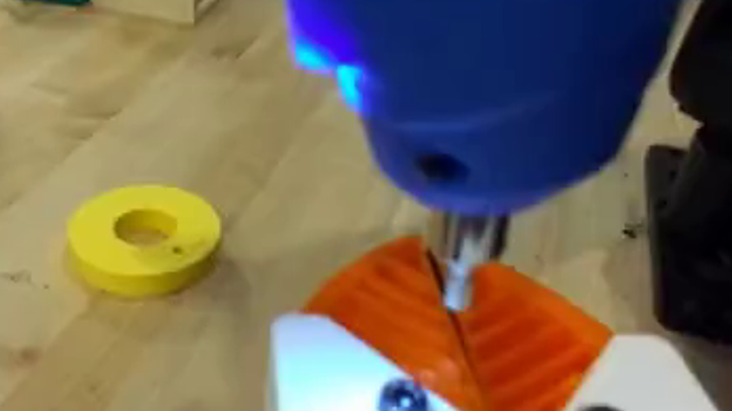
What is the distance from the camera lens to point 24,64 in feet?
2.07

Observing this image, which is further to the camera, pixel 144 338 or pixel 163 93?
pixel 163 93

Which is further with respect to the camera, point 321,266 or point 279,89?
point 279,89

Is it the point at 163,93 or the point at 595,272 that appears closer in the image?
the point at 595,272

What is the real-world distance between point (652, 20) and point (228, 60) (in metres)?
0.62

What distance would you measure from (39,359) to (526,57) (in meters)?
0.34

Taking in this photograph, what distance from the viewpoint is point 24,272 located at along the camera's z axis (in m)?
0.41

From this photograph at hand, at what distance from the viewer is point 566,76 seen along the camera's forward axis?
0.278 feet

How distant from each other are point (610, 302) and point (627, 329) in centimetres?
2.0

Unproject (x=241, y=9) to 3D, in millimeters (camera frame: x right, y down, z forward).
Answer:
(-127, -200, 778)

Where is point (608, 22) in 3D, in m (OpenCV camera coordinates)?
(0.024, -0.018, 0.082)

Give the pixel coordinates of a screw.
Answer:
(401, 403)

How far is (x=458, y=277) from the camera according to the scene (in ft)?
0.48

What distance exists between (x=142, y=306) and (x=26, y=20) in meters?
0.44

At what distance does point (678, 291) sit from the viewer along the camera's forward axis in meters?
0.46

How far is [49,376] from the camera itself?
0.35 m

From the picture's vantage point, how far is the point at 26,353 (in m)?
0.37

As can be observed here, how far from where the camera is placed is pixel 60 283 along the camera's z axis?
411 mm
